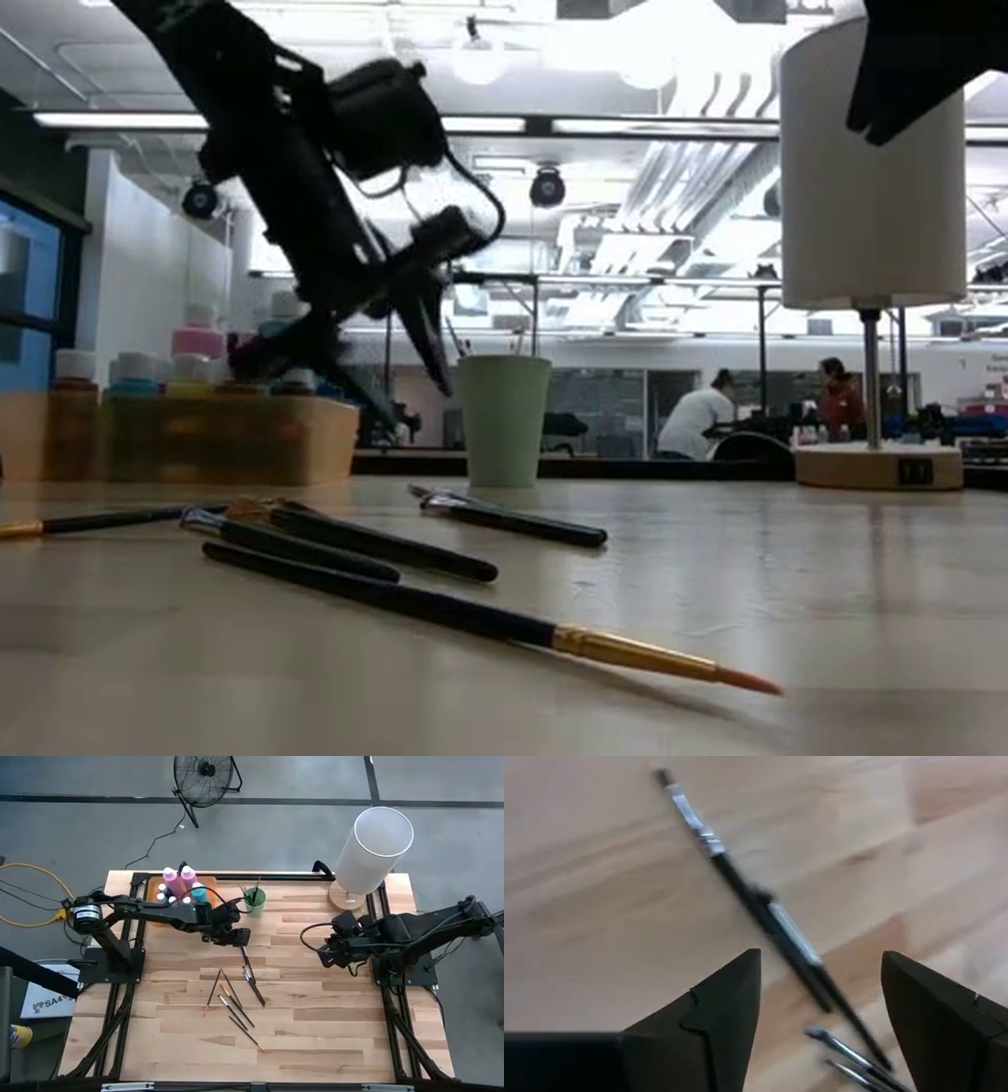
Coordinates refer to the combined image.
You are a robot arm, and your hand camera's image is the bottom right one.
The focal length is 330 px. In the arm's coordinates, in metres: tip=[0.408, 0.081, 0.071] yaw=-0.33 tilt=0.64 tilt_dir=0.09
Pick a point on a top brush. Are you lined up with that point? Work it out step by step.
Top brush: at (751, 899)
Spot straight below the gripper: (747, 942)
Offset right in the image ≈ 0.002 m
Offset up in the image ≈ 0.020 m
Image right, in the arm's axes = (cos(yaw), sin(yaw)) = (cos(-0.33), sin(-0.33)) = (0.946, -0.324)
Image up, in the arm's axes = (-sin(yaw), cos(yaw)) = (0.324, 0.946)
Move = offset right × image right + offset up × image up = 0.002 × (0.946, -0.324) + 0.020 × (0.324, 0.946) = (0.008, 0.018) m
New position = tip + move = (0.408, 0.081) + (0.008, 0.018) = (0.416, 0.099) m
Length of the move = √(0.008² + 0.018²) = 0.01970 m
Lined up (within 0.02 m)? 0.01970 < 0.02, so yes
